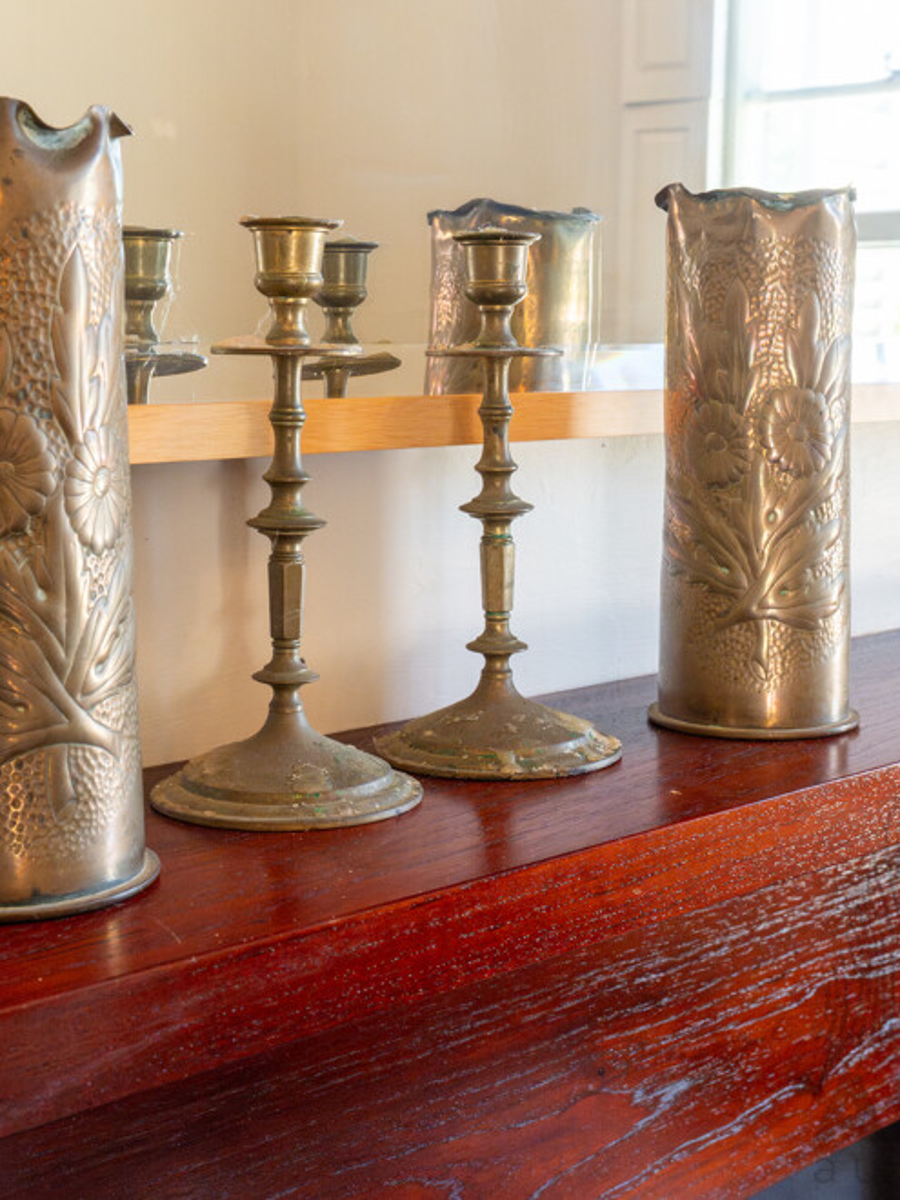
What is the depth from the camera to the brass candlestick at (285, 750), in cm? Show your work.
Edge pixels: (285, 217), (285, 832)
True span across the view ~ 30.2 cm
Span in pixels = 832 - 217 = 615 px
Focal length ~ 1600 px
Depth = focal length * true span / span in pixels = 1600 * 30.2 / 615 = 78.6 cm
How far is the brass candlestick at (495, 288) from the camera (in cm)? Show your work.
Edge pixels: (499, 228), (495, 779)
True span across the view ~ 30.4 cm
Span in pixels = sqrt((499 - 495)**2 + (779 - 228)**2) = 551 px
Depth = focal length * true span / span in pixels = 1600 * 30.4 / 551 = 88.3 cm
